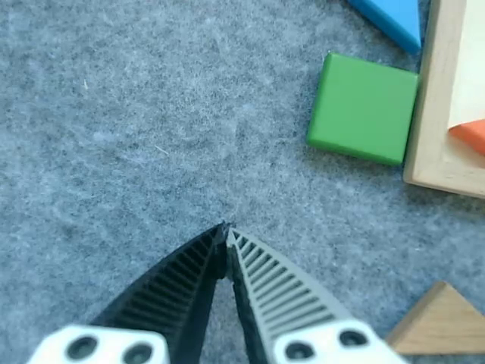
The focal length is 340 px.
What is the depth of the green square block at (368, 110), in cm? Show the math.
True span ≈ 3.6 cm
Edges: (315, 98), (410, 120)
Apparent span = √((410 - 315)² + (120 - 98)²) = 98 px
Distance = focal length · true span / apparent span = 340 · 3.6 / 98 = 12.5 cm
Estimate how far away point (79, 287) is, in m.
0.131
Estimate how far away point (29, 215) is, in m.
0.133
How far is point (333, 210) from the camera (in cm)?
13.2
